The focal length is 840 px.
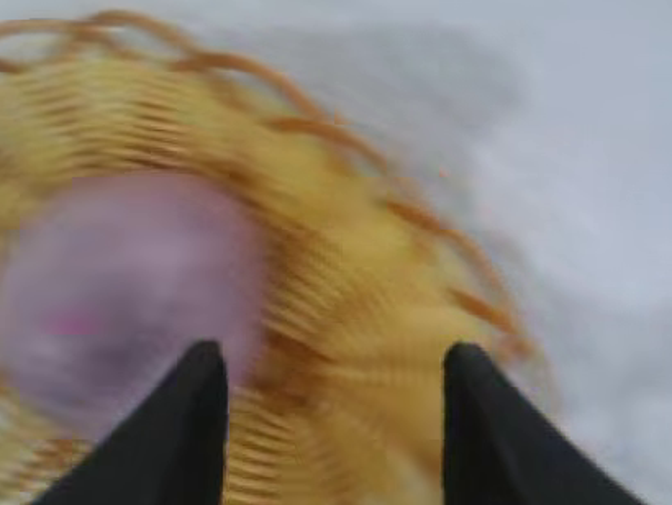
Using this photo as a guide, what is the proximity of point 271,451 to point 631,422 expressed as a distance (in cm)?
9.1

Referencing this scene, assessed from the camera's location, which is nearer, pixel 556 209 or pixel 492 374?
pixel 492 374

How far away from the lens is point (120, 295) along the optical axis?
0.646ft

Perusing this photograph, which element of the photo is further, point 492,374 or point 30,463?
point 30,463

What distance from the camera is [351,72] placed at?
209mm

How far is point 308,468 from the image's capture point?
210 millimetres

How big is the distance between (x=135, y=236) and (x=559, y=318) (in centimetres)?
10.7

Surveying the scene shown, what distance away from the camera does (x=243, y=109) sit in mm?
175

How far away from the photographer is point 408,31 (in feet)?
0.681

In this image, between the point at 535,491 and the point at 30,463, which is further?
the point at 30,463

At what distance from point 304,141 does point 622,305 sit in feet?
0.311

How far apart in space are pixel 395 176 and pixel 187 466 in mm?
127

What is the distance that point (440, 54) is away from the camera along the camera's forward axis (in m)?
0.208

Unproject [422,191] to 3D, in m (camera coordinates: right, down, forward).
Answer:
(0.022, -0.016, 0.212)

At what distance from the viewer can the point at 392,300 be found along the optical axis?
0.199 metres

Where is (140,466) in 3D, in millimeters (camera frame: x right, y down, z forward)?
(-20, 22, 88)

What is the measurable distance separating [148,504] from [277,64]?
0.482 ft

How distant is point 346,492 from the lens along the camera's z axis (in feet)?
0.690

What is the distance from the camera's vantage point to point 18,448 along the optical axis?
0.667 ft

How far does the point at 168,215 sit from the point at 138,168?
14 millimetres

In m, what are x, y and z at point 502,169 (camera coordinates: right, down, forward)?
(0.042, -0.021, 0.211)
